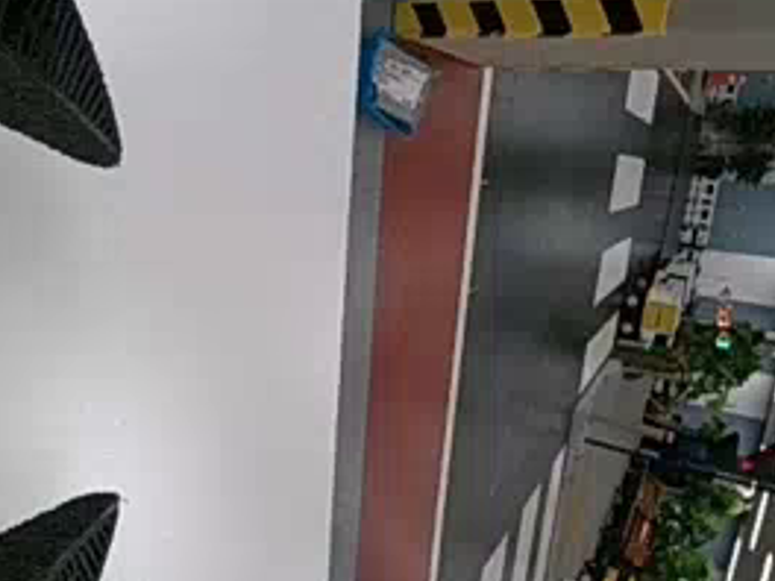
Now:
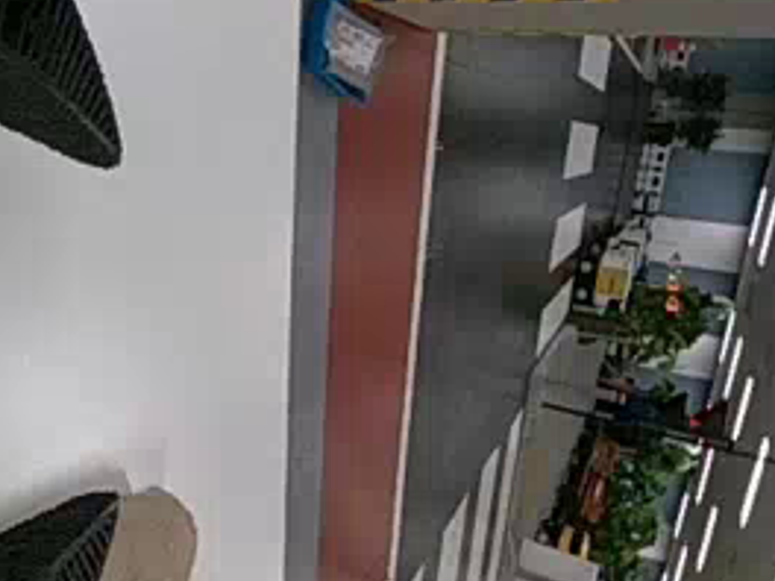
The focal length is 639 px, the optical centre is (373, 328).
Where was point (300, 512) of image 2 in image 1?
[338, 544]
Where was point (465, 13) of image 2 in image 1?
[512, 49]
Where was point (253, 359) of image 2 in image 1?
[300, 394]
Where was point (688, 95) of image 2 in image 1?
[738, 128]
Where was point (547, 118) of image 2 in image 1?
[593, 152]
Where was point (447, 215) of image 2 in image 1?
[491, 248]
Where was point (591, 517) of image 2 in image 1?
[636, 561]
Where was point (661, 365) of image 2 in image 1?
[711, 403]
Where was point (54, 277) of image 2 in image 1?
[111, 311]
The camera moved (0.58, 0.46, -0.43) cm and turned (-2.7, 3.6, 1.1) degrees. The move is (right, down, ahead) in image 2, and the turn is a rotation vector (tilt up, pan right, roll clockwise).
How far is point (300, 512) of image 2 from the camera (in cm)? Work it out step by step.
Same point in image 1: (338, 544)
Lens distortion: small
With the camera's turn undone = (338, 544) rotated by (2.7, -3.6, -1.1) degrees = (302, 513)
Shift in x = 302 − 300 = 2 px, too small to triangulate
Estimated depth ≈ 238.6 cm
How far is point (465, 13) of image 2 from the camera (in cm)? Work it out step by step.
Same point in image 1: (512, 49)
Lens distortion: small
With the camera's turn undone = (512, 49) rotated by (2.7, -3.6, -1.1) degrees = (467, 14)
Shift in x = 467 − 465 = 2 px, too small to triangulate
Estimated depth ≈ 219.3 cm
